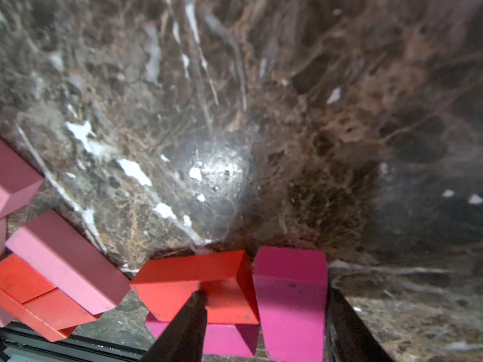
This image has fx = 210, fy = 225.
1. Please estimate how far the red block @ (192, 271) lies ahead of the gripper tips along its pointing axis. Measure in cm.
0.6 centimetres
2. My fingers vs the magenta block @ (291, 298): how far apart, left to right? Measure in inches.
Right: 0.4 inches
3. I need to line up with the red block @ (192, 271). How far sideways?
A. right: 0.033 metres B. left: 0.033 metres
B
